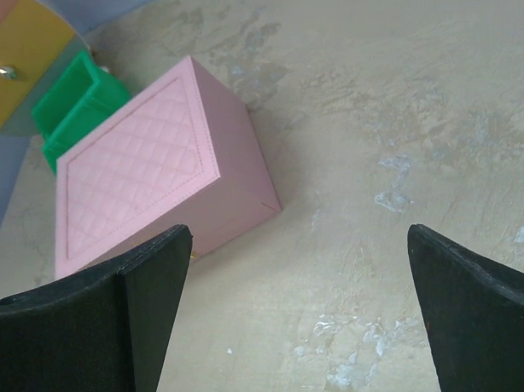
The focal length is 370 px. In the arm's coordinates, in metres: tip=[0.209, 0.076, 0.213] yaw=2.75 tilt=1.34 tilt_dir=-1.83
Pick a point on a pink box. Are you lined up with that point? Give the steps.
Pink box: at (165, 170)
Going straight down, the gripper lands at: (415, 295)
Offset right in the picture ≈ -0.199 m
Offset up in the picture ≈ 0.119 m
Picture right, in the arm's axes = (cos(yaw), sin(yaw)) = (cos(2.75), sin(2.75)) = (-0.924, 0.382)
Picture up, in the arm's axes = (-sin(yaw), cos(yaw)) = (-0.382, -0.924)
Move = offset right · picture right + offset up · picture up = -0.199 · (-0.924, 0.382) + 0.119 · (-0.382, -0.924) = (0.138, -0.186) m
New position = tip + move = (0.209, 0.076) + (0.138, -0.186) = (0.347, -0.110) m
Length of the move = √(0.138² + (-0.186)²) = 0.232 m
Lined up (within 0.02 m)? 0.232 ≥ 0.02, so no
